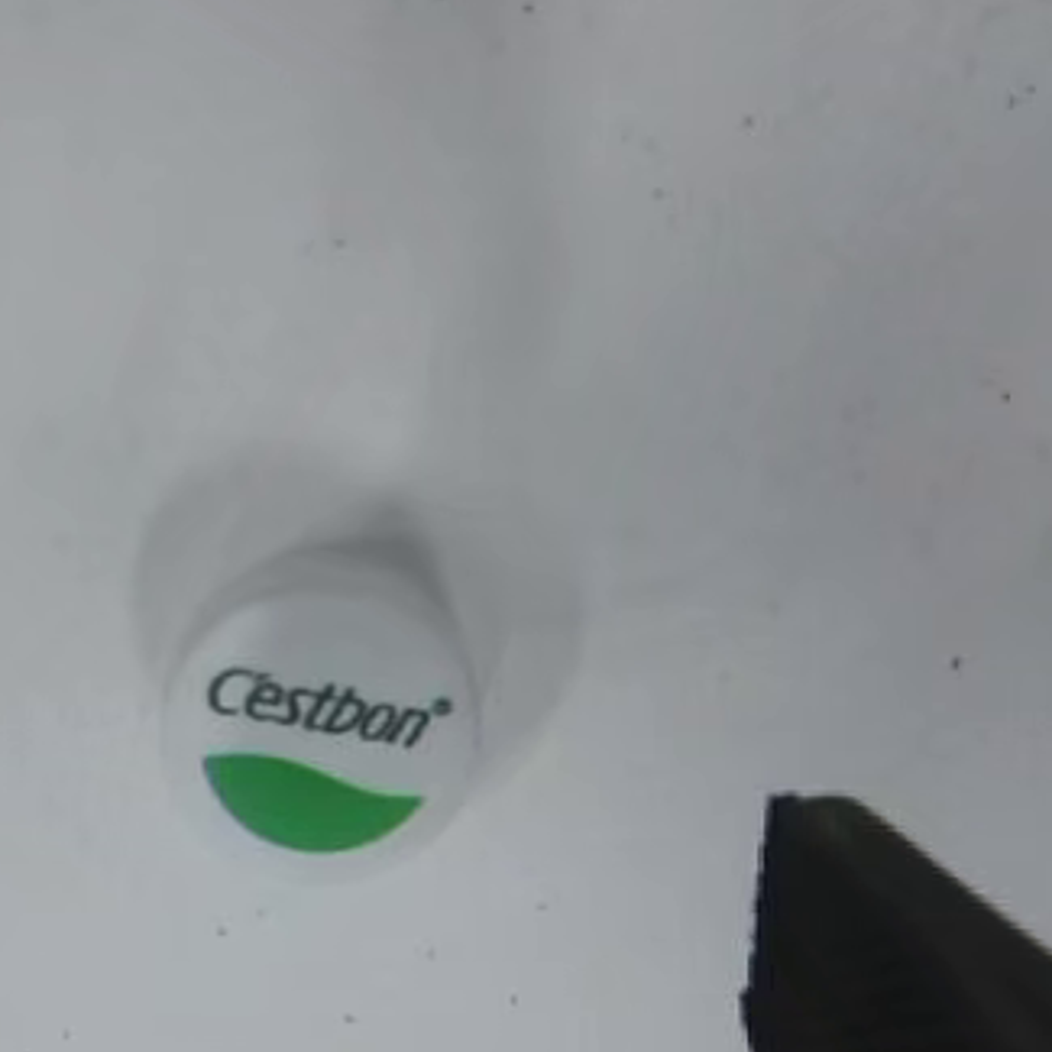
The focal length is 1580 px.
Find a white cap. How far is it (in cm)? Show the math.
Position in the image: (322, 700)
Edges: (170, 770), (465, 662)
Apparent size = √((465 - 170)² + (770 - 662)²) = 314 px
True size ≈ 3.0 cm
Depth = focal length · true size / apparent size = 1580 · 3.0 / 314 = 15.1 cm
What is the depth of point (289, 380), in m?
0.151
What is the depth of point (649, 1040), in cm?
17.2
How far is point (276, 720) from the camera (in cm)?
14.8
